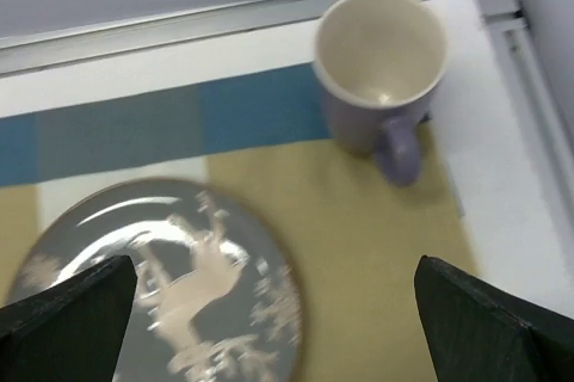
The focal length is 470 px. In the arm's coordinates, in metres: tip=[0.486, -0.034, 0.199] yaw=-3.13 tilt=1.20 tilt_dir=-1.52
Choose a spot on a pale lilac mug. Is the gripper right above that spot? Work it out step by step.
Pale lilac mug: at (383, 59)
Going straight down, the gripper lands at: (300, 320)
Error right in the picture ≈ 0.060 m
Error up in the picture ≈ 0.156 m
Picture right, in the arm's axes = (cos(yaw), sin(yaw)) = (cos(-3.13), sin(-3.13)) = (-1.000, -0.012)
Picture up, in the arm's axes = (-sin(yaw), cos(yaw)) = (0.012, -1.000)
Move = error right × picture right + error up × picture up = 0.060 × (-1.000, -0.012) + 0.156 × (0.012, -1.000) = (-0.058, -0.157) m
Goal = tip + move = (0.486, -0.034) + (-0.058, -0.157) = (0.428, -0.191) m
Distance to move = √((-0.058)² + (-0.157)²) = 0.167 m
Lined up (within 0.02 m)? 0.167 ≥ 0.02, so no
